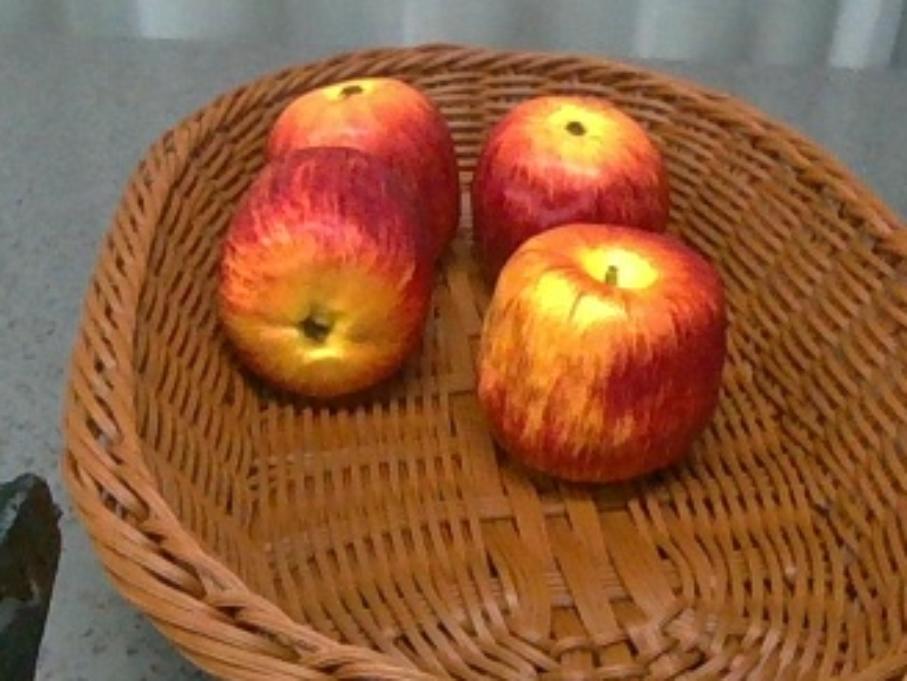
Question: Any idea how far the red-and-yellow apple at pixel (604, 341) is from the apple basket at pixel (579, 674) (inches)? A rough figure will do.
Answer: 3 inches

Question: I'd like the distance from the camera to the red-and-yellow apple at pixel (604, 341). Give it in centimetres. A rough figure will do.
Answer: 28 centimetres

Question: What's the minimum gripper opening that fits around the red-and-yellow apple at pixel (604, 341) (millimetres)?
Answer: 65 millimetres

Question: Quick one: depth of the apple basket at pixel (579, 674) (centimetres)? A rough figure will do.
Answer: 26 centimetres

